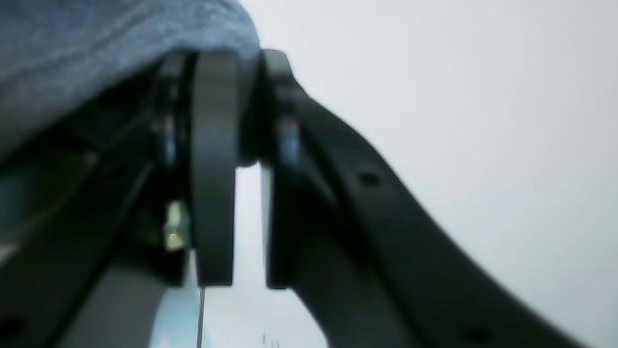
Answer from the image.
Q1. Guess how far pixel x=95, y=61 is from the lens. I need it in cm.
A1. ~11.8 centimeters

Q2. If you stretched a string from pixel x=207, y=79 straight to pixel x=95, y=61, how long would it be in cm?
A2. ~3.6 centimeters

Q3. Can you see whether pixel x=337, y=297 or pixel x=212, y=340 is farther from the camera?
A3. pixel x=212, y=340

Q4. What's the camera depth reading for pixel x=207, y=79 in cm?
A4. ~9.9 centimeters

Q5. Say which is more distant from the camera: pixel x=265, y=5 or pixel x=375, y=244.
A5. pixel x=265, y=5

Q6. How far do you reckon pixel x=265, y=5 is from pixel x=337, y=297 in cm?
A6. ~21.8 centimeters

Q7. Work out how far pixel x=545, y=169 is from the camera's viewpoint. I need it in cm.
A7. ~32.0 centimeters

